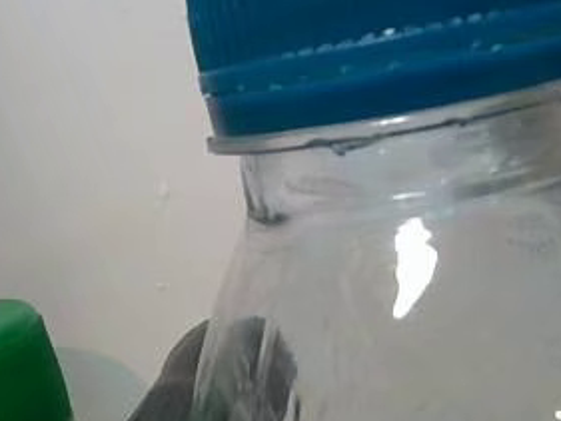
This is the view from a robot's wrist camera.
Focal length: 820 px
the point at <500, 42> distance to camera: 6 cm
straight-line distance the point at <500, 42> to the point at <256, 36>: 2 cm
depth to the point at <306, 96>: 6 cm
depth at the point at <440, 92>: 6 cm
the point at <508, 142> depth (from camera): 6 cm
